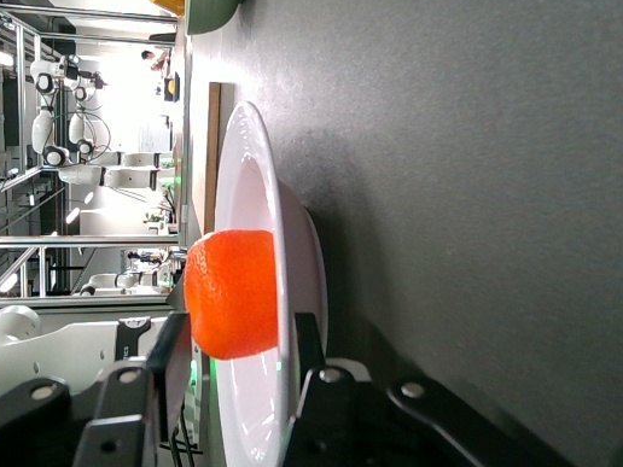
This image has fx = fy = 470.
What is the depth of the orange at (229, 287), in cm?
21.5
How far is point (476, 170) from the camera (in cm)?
11.7
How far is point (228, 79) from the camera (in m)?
0.58
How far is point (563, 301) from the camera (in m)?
0.09
